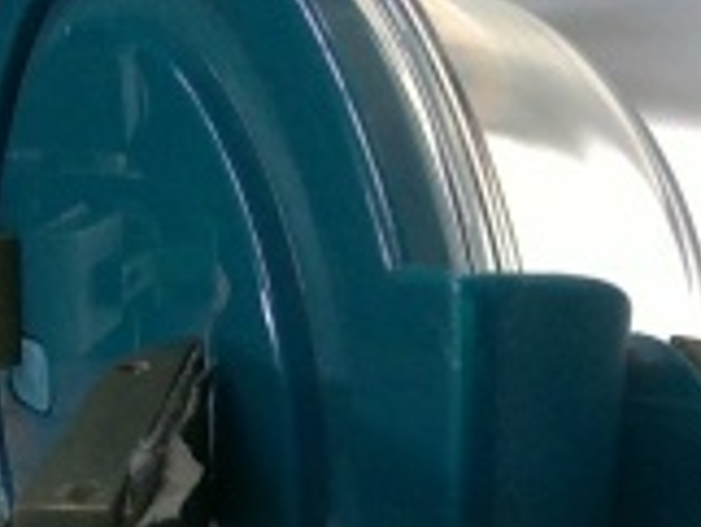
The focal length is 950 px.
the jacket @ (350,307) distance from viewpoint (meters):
no jacket in this image
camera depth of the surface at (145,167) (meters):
0.120
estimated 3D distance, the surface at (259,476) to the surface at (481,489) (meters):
0.029
